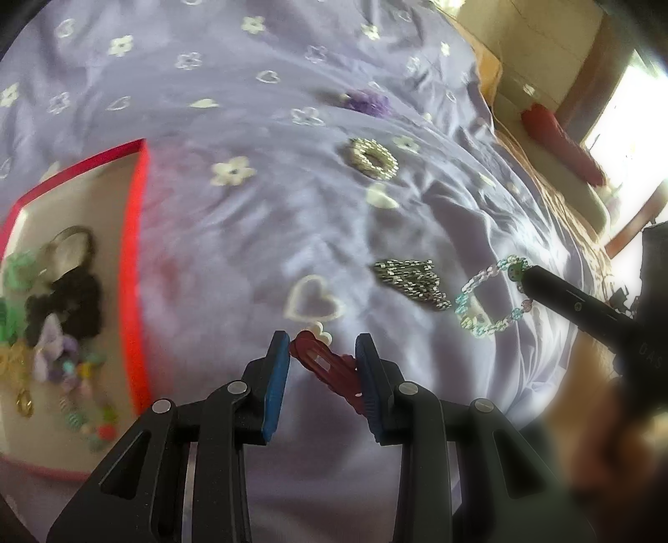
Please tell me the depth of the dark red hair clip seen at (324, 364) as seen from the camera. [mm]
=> 120 millimeters
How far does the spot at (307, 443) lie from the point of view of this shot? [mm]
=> 117 millimeters
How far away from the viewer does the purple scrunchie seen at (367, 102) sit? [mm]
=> 329 millimeters
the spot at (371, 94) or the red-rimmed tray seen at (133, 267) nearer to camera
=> the red-rimmed tray seen at (133, 267)
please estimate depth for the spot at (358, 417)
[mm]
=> 127 millimeters
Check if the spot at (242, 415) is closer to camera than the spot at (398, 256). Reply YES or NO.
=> YES
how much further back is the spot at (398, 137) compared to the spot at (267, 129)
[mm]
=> 68 millimeters
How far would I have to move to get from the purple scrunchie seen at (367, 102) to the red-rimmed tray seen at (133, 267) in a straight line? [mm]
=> 377 millimeters
